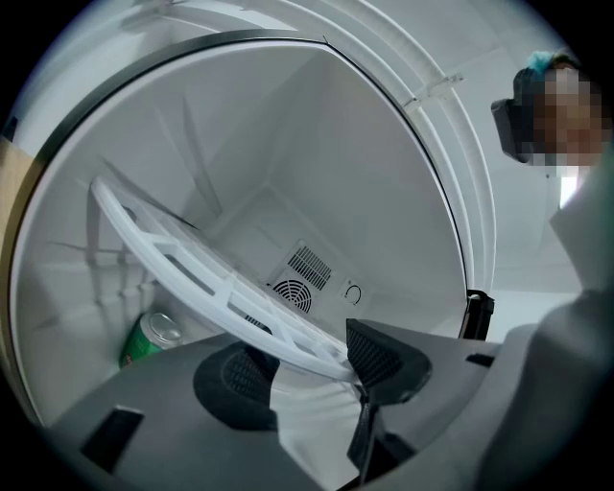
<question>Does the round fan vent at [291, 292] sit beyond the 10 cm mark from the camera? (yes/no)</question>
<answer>Yes.</answer>
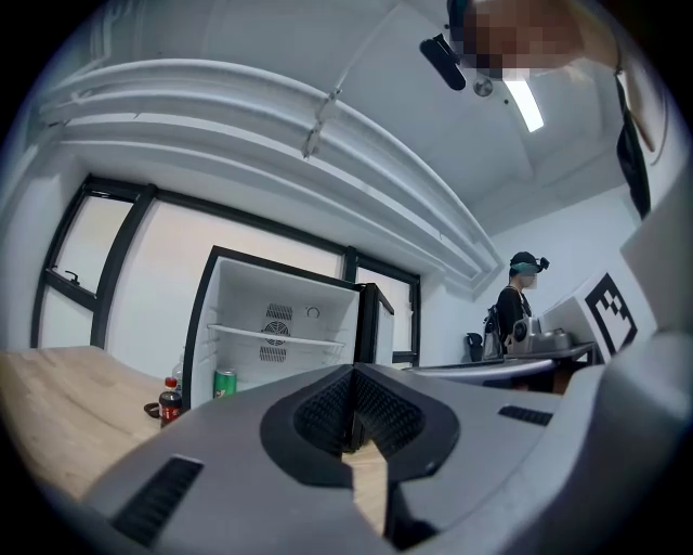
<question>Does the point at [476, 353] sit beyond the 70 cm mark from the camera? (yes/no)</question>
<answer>Yes.</answer>
